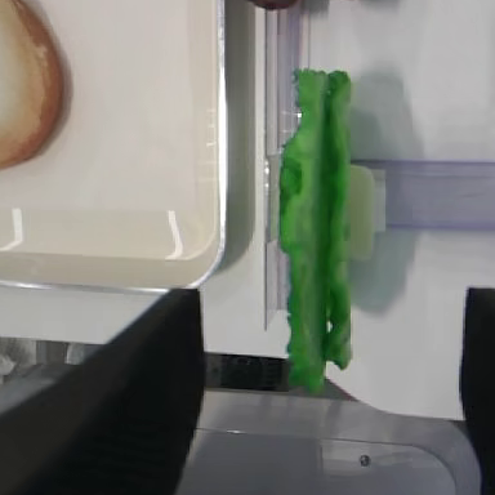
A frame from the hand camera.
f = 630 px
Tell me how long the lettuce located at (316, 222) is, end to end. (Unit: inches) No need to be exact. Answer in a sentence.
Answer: The estimate for the length of the lettuce located at (316, 222) is 4 in.
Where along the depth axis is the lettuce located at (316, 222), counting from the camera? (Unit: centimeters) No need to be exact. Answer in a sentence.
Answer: Measured from the camera, the lettuce located at (316, 222) is 20 cm away.
